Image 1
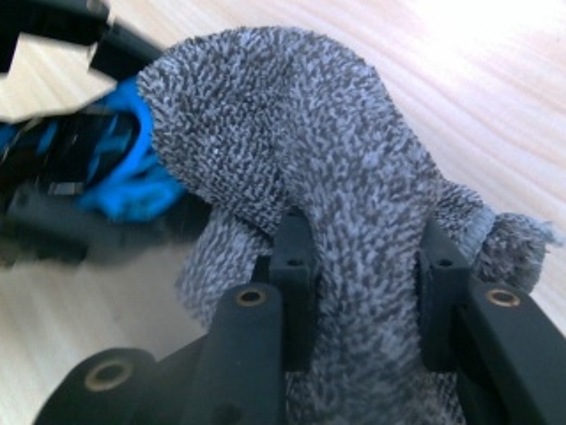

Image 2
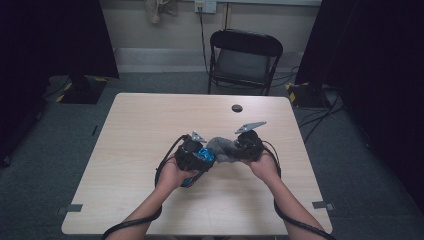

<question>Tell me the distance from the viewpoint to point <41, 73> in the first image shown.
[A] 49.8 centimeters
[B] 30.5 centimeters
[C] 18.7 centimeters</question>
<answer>B</answer>
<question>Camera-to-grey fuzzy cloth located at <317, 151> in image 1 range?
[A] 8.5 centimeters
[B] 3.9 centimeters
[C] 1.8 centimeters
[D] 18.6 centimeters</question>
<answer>A</answer>
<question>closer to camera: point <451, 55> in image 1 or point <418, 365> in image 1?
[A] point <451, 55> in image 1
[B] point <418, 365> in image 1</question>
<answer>B</answer>
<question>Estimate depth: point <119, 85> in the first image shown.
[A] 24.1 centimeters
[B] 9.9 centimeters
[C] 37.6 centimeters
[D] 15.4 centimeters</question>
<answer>D</answer>
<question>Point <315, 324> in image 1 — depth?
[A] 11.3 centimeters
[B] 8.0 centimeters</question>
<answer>B</answer>
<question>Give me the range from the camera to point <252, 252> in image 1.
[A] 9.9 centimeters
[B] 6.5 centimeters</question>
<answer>A</answer>
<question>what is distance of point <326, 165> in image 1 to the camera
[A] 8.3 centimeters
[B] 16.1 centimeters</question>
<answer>A</answer>
